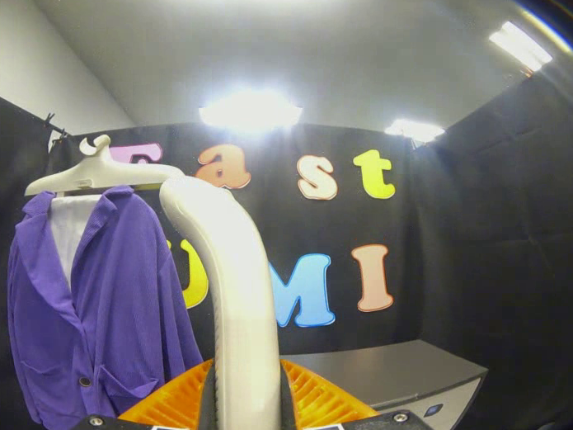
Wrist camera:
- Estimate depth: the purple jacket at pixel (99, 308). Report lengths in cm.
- 30.7 centimeters
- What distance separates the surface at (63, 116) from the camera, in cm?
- 137.1 centimeters
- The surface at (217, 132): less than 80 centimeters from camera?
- nope
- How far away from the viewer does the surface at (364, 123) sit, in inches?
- 139.5 inches
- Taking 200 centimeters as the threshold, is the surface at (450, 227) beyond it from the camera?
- nope
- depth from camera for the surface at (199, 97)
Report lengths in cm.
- 281.7 centimeters
